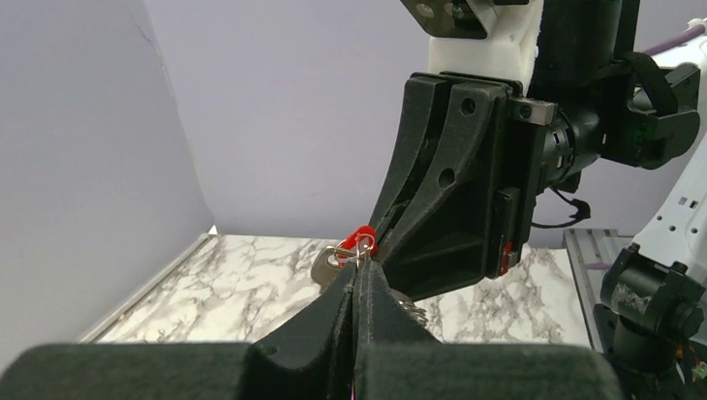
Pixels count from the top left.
Question: how far away is the surface at (106,394) from the camera in this shot
Measure in centimetres.
Answer: 3 cm

Question: Could you estimate how far the surface at (53,101) is from the camera, in centimetres?
Answer: 63 cm

Question: Please determine whether the surface at (377,174) is closer to the camera than the surface at (408,44). Write 1 for yes and 0 for no.
Answer: 0

Question: Roughly how far is the surface at (582,147) from the surface at (106,394) in the actual scene, in centimetres?
Answer: 27 cm

Question: Tell me the distance from the viewpoint to the surface at (637,149). Measure in centimetres.
Answer: 26 cm

Question: Judging from the image, how far is the surface at (53,101) from the surface at (408,44), in centimetres?
Answer: 54 cm

Question: Where along the depth axis is the surface at (676,80), counting from the camera, in centimetres?
Answer: 27 cm

